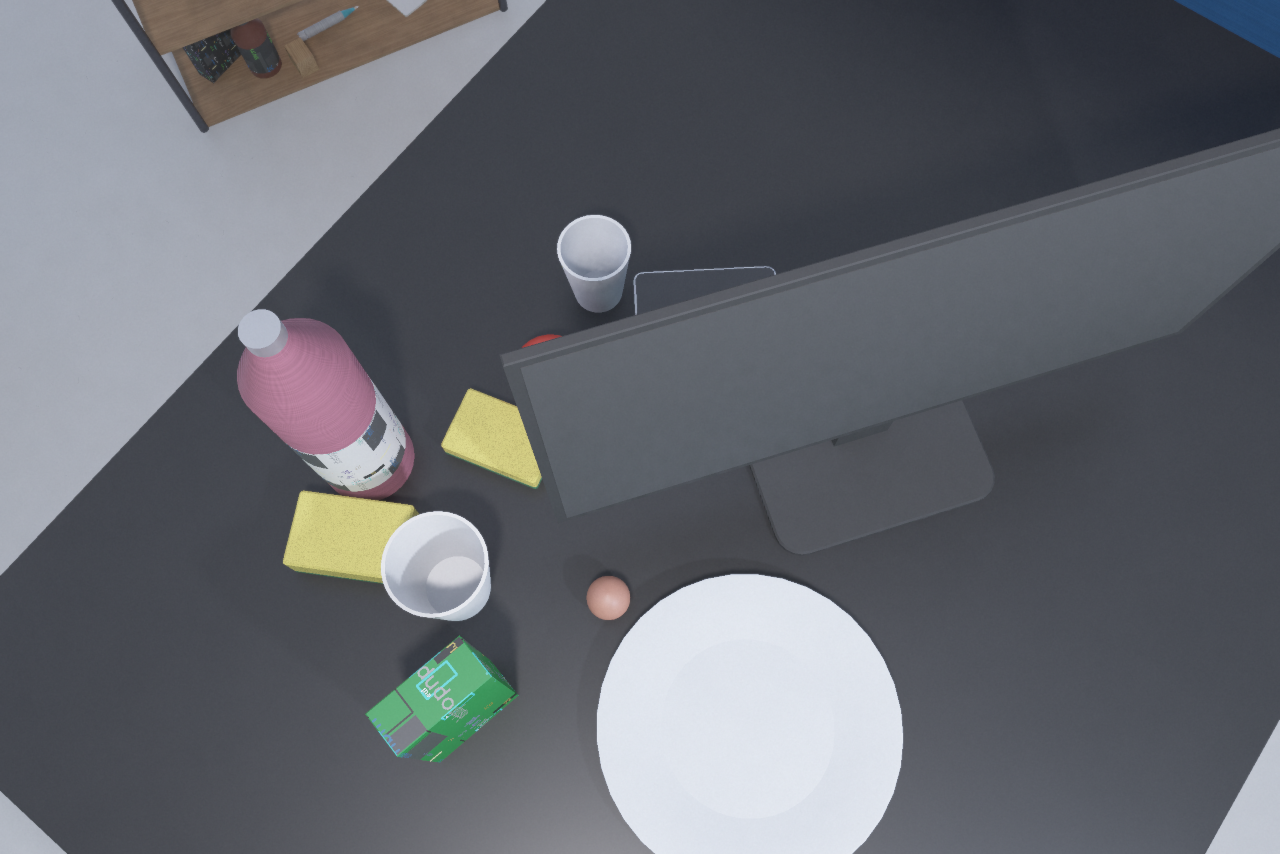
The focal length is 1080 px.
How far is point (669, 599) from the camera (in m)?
0.983
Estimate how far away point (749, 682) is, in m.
0.977
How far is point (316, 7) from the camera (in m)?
2.111
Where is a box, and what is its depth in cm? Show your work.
Location: (442, 703)
Opposite edges: (391, 747), (492, 663)
Size in the image = sqrt((492 - 391)^2 + (747 - 663)^2) = 131 px
Physical size ≈ 9.5 cm
Distance from the camera = focal length * physical size / size in the image = 1080 * 9.5 / 131 = 78.3 cm
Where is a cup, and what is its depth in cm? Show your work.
Location: (595, 258)
Opposite edges: (582, 306), (600, 215)
Size in the image = sqrt((600 - 582)^2 + (306 - 215)^2) = 93 px
Physical size ≈ 9.1 cm
Distance from the camera = focal length * physical size / size in the image = 1080 * 9.1 / 93 = 105.7 cm
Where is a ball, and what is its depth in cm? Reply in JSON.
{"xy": [608, 597], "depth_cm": 96.7}
